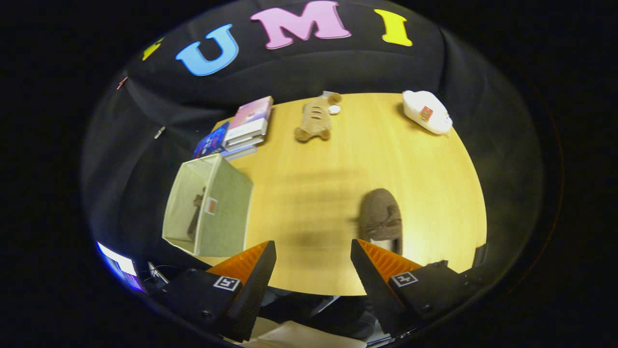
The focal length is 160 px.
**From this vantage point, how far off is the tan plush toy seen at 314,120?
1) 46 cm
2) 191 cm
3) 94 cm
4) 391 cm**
1

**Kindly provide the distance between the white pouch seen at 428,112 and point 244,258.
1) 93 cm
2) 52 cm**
2

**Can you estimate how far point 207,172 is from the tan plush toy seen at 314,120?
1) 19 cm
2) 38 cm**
2

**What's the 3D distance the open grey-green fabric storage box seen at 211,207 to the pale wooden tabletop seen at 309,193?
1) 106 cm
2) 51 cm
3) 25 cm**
3

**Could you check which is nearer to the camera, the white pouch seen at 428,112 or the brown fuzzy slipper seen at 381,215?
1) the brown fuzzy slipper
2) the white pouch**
1

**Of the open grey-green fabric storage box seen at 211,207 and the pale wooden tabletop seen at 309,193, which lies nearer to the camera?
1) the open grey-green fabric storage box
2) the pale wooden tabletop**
1

